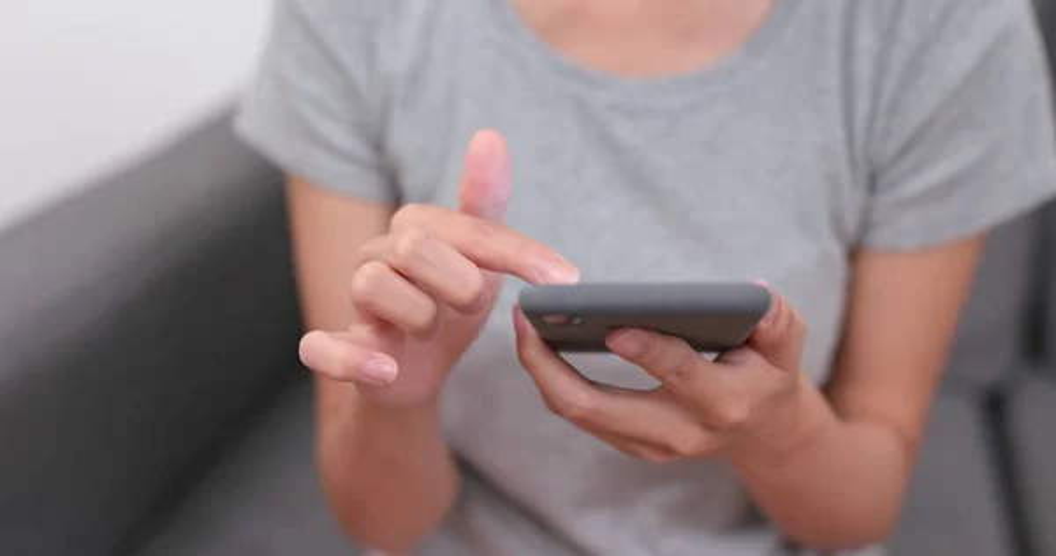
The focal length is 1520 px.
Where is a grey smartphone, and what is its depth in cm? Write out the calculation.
Pixel: (645, 310)
Edge pixels: (521, 310), (768, 308)
Apparent span = sqrt((768 - 521)^2 + (310 - 308)^2) = 247 px
Actual span: about 7.5 cm
Distance from the camera = focal length * actual span / apparent span = 1520 * 7.5 / 247 = 46.2 cm
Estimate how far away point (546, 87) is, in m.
0.608
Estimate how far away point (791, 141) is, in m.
0.601
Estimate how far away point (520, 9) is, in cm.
61.8
